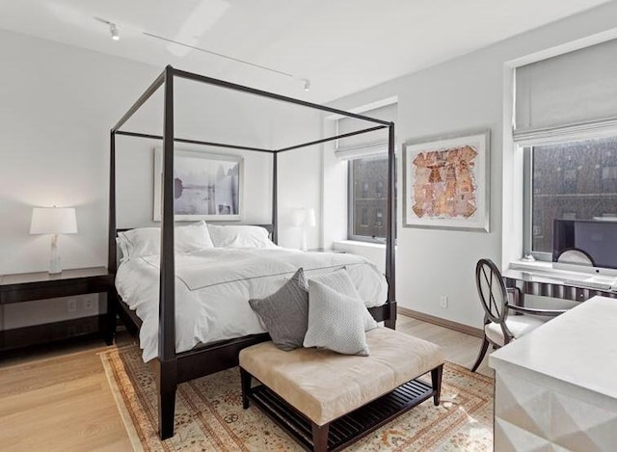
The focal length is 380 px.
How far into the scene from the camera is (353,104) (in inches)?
193

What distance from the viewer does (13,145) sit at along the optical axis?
3.29 meters

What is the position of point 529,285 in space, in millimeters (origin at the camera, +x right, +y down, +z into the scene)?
(1694, 458, 2889)

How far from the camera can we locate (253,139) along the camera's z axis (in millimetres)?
4750

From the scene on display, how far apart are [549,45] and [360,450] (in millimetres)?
3315

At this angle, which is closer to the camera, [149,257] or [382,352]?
[382,352]

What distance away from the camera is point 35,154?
3.38m

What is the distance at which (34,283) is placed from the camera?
2967 millimetres

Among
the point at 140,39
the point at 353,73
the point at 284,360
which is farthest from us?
the point at 353,73

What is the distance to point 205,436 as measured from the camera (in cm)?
205

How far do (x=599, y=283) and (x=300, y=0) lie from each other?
2.92 m

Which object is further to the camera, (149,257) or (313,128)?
(313,128)

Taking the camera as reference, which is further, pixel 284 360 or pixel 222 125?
pixel 222 125

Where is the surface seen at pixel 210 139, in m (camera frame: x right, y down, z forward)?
(-1.13, -1.01, 4.38)

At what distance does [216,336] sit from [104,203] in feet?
7.51

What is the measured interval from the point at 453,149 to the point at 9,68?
162 inches

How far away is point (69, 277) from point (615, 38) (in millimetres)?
4727

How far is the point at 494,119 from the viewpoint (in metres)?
3.45

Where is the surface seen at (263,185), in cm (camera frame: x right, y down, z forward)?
(-57, -52, 483)

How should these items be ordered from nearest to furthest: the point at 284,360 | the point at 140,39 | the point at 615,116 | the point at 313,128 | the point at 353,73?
1. the point at 284,360
2. the point at 615,116
3. the point at 140,39
4. the point at 353,73
5. the point at 313,128

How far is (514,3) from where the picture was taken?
2760 mm

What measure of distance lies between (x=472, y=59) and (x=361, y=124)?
1768 mm

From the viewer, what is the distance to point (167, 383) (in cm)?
202
